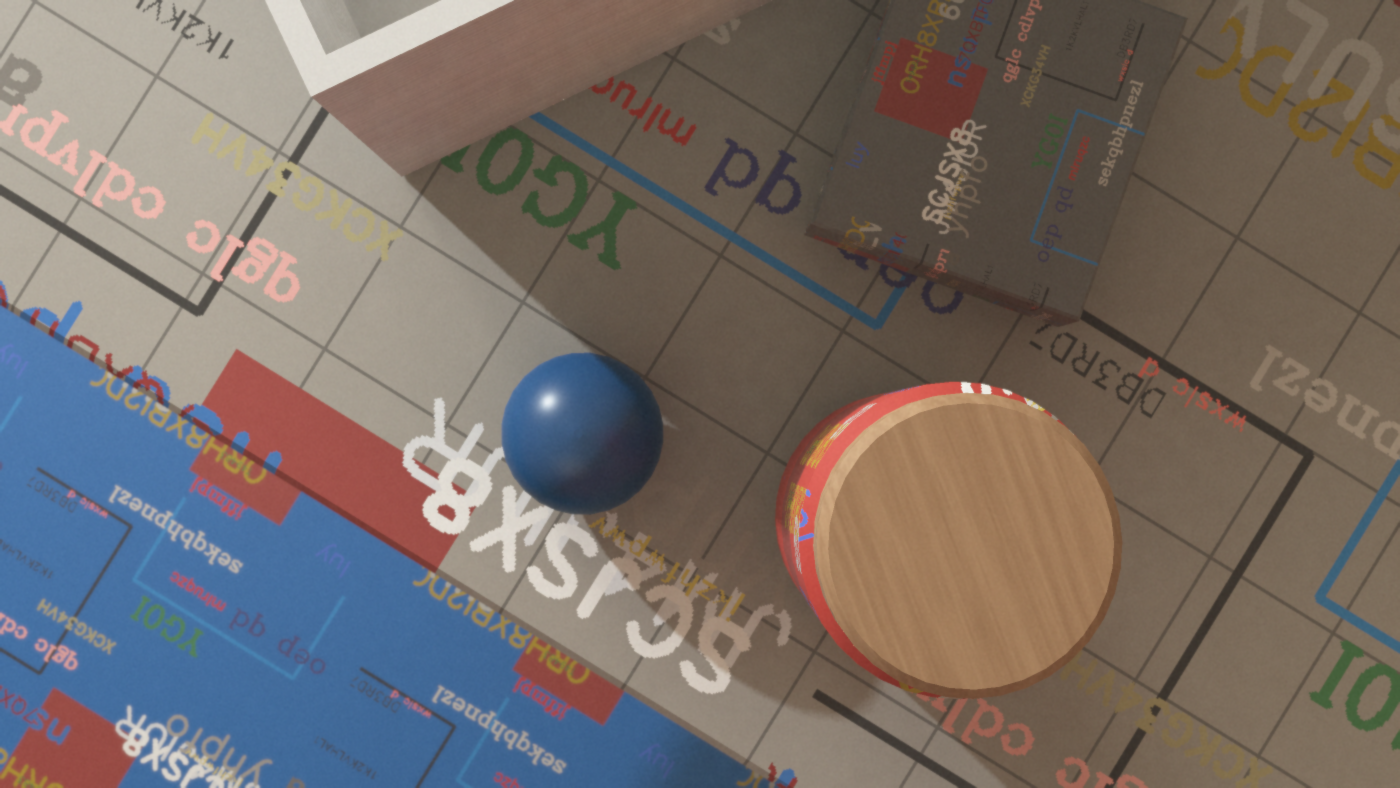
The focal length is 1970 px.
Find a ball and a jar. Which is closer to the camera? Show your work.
Ball: at (582, 433), depth ≈ 46.3 cm
Jar: at (951, 538), depth ≈ 36.9 cm
Compare the depths: 36.9 < 46.3
Closer to the camera: jar
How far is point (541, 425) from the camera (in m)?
0.47
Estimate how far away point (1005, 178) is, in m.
0.48
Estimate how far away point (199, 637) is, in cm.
112.8
